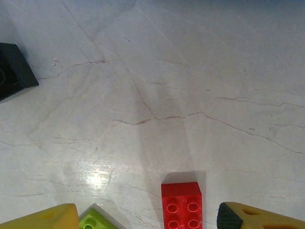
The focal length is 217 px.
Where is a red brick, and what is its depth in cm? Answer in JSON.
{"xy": [181, 220], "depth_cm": 17.5}
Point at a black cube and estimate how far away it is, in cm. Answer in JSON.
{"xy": [3, 71], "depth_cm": 14.2}
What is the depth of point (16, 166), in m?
0.189
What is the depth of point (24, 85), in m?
0.143
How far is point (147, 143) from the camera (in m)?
0.177
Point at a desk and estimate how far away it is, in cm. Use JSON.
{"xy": [219, 83], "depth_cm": 16.0}
